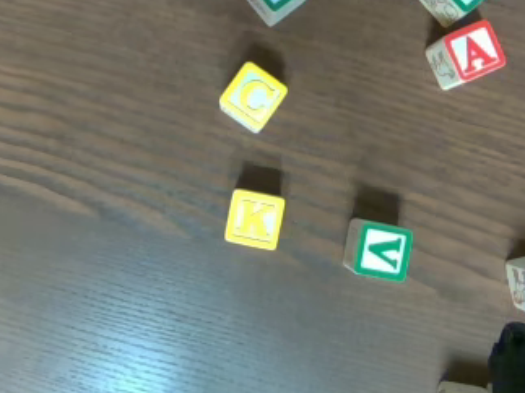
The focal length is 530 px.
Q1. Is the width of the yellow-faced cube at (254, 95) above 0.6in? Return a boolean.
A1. true

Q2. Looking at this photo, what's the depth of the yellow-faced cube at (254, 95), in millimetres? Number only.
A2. 304

